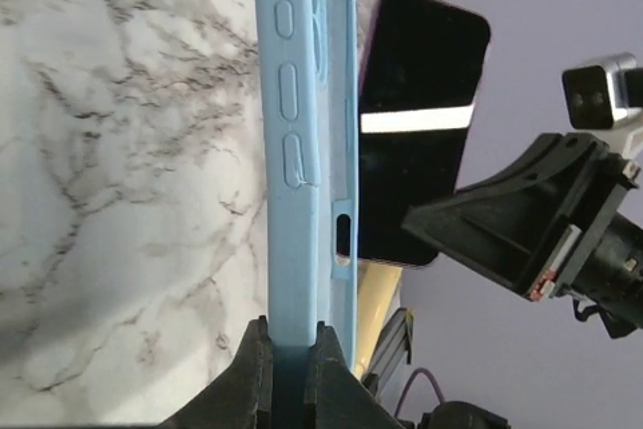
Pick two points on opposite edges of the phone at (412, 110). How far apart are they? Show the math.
Real size: about 14.3 cm
Edge pixels: (377, 259), (438, 1)
Apparent size = sqrt((438 - 377)^2 + (259 - 1)^2) = 265 px
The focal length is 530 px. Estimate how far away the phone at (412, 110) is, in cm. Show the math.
Distance from the camera = focal length * real size / apparent size = 530 * 14.3 / 265 = 28.6 cm
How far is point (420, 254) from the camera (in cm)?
31.0
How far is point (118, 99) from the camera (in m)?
0.18
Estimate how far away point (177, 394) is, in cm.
24.0
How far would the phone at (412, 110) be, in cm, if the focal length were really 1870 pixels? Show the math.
Distance from the camera = focal length * real size / apparent size = 1870 * 14.3 / 265 = 100.9 cm
